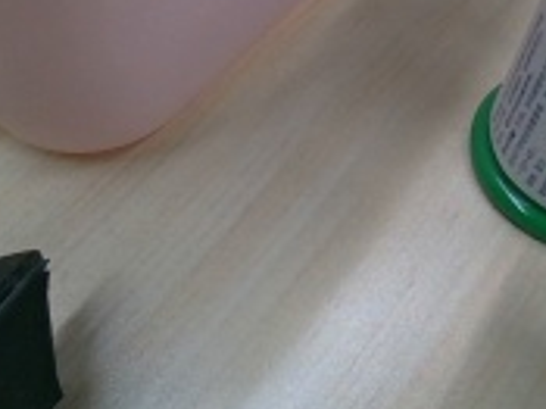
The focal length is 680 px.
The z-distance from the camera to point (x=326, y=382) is 104 millimetres.
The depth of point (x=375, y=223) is 119 millimetres.
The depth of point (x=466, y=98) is 133 millimetres.
